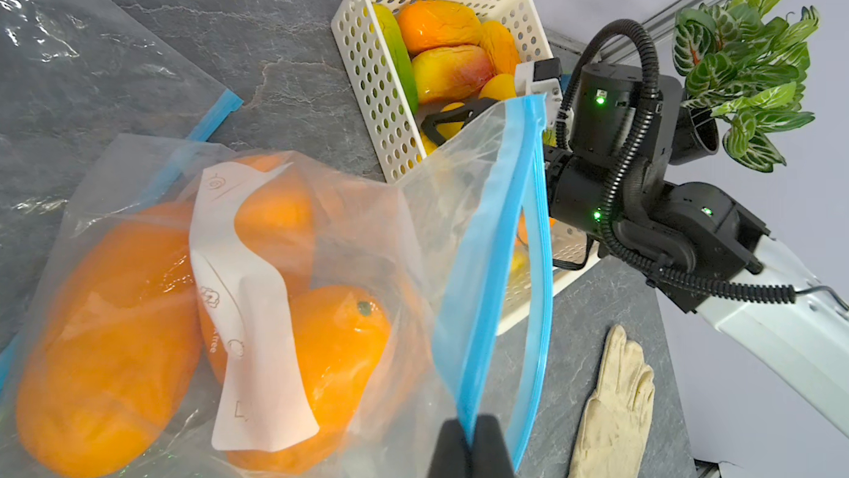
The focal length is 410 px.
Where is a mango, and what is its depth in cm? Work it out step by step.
Location: (435, 22)
Opposite edges: (435, 0), (443, 46)
Span in pixels = sqrt((443 - 435)^2 + (46 - 0)^2) = 47 px
Physical span ≈ 4.7 cm
Distance from the camera = focal length * physical span / span in pixels = 410 * 4.7 / 47 = 41.0 cm
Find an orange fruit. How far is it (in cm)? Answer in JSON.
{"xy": [113, 359], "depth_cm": 20.2}
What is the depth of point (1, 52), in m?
0.266
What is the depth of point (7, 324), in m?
0.241
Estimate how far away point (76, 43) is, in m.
0.291
